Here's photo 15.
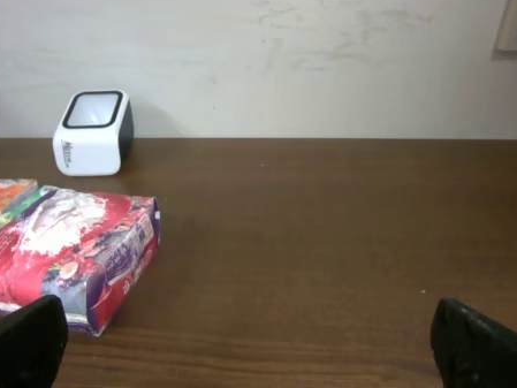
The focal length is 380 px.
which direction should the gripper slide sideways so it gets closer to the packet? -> left
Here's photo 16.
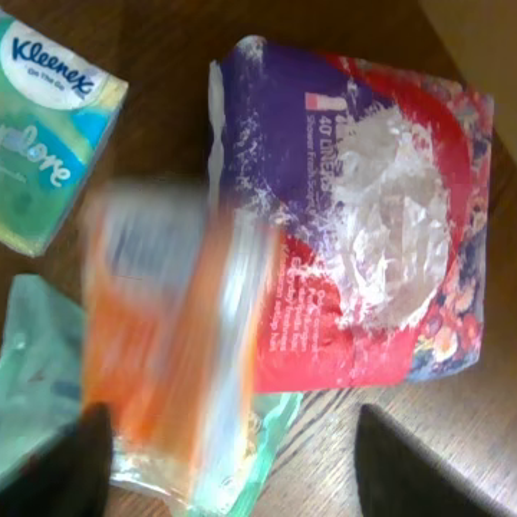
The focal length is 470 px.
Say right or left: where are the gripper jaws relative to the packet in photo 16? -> right
